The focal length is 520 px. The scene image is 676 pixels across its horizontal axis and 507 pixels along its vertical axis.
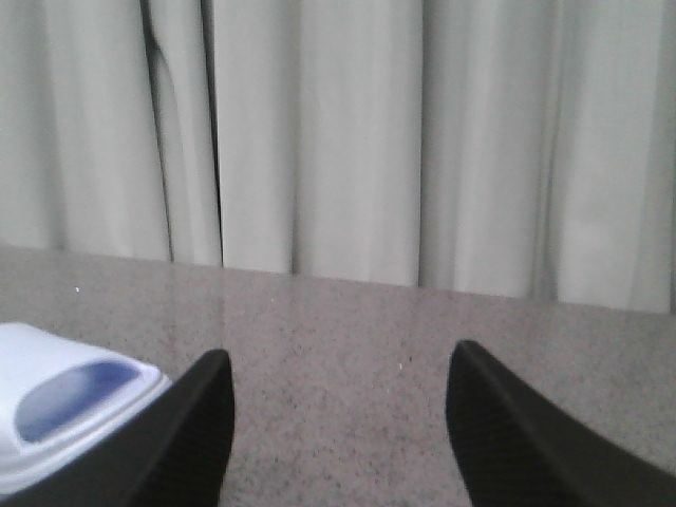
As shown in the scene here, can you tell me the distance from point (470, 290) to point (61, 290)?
1.585 ft

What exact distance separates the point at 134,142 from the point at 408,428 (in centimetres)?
50.4

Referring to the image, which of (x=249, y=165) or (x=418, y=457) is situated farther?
(x=249, y=165)

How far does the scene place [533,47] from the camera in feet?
1.838

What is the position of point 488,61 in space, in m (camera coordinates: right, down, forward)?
(0.159, -0.196, 0.564)

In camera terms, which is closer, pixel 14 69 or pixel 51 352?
pixel 51 352

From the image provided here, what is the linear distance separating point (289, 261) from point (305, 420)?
12.59 inches

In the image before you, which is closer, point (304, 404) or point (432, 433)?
point (432, 433)

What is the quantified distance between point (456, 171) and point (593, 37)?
0.641 feet

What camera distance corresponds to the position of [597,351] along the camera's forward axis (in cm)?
50.4

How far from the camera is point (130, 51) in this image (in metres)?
0.646

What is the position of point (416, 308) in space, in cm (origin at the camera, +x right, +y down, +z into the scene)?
(8.4, 7.5, 58.6)

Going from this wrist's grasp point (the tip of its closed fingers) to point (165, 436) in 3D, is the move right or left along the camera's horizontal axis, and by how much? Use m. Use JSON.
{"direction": "left", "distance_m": 0.027}

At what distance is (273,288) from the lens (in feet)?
2.048

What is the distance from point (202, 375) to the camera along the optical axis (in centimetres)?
9.9

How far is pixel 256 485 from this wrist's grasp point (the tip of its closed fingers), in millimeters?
242

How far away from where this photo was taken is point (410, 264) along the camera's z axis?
646 millimetres

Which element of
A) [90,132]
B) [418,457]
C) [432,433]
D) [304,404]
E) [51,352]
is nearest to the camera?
[51,352]

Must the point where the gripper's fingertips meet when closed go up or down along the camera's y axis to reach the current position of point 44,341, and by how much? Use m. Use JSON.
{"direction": "down", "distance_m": 0.027}

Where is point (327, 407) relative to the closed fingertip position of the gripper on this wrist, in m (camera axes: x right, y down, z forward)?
(-0.012, 0.096, 0.286)

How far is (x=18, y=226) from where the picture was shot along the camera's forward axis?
73.8cm

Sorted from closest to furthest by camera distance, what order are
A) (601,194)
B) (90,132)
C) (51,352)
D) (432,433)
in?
(51,352) → (432,433) → (601,194) → (90,132)

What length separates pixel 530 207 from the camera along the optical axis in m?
0.608

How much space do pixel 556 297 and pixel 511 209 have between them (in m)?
0.130

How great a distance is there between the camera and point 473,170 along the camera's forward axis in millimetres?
600

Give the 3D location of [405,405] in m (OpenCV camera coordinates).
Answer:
(0.050, 0.128, 0.409)

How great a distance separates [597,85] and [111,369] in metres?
0.539
